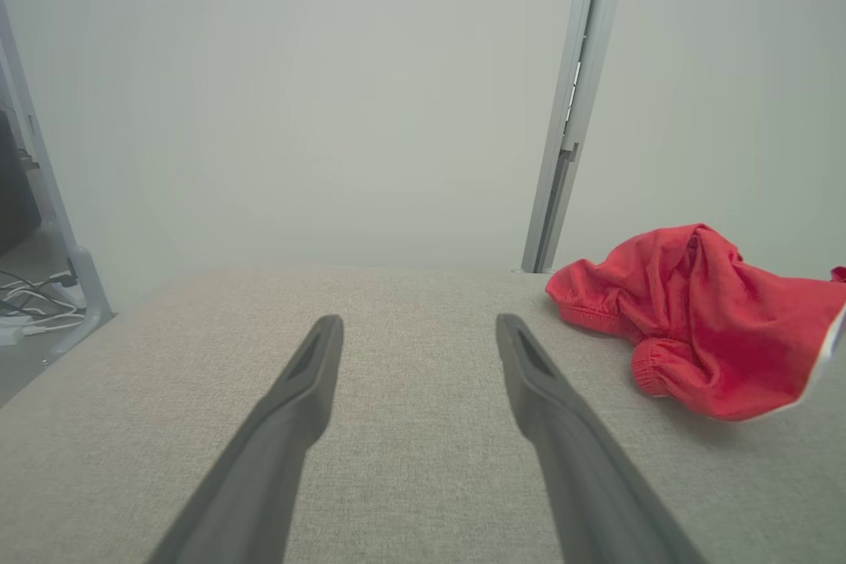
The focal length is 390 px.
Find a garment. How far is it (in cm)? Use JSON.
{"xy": [734, 327], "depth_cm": 24.0}
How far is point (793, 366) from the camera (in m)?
0.209
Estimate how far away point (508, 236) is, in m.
0.803
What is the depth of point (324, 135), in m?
0.707
